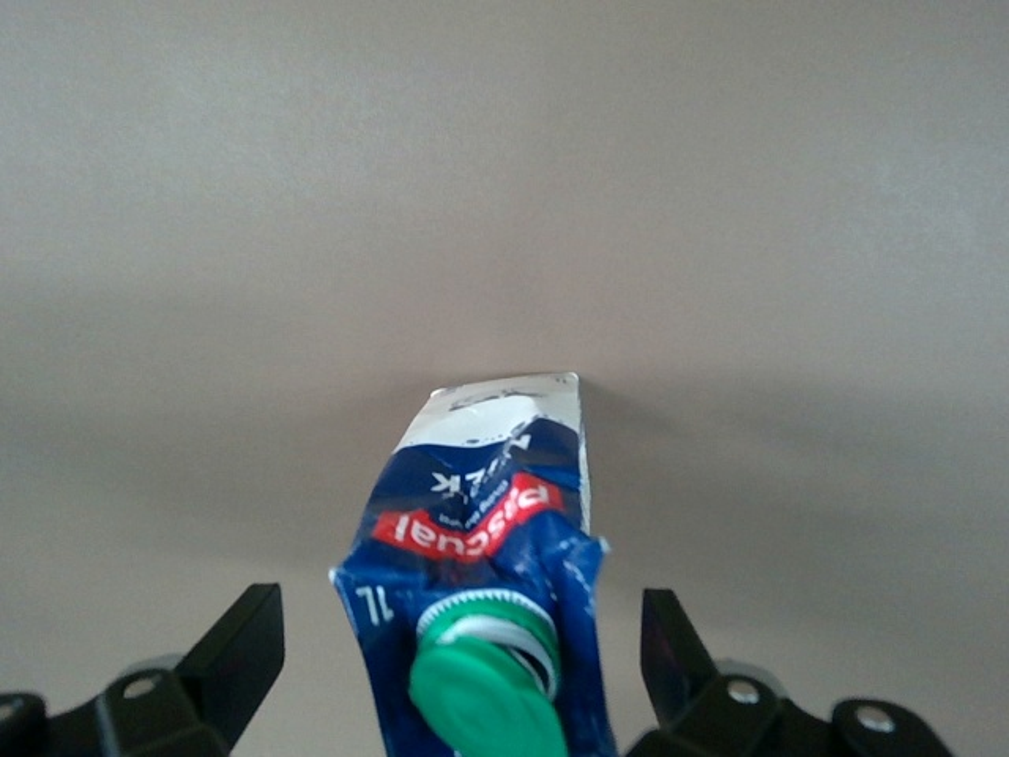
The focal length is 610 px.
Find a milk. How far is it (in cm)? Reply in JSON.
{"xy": [481, 536], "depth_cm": 14.5}
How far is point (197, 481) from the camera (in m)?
0.328
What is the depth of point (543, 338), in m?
0.300
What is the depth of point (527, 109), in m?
0.279
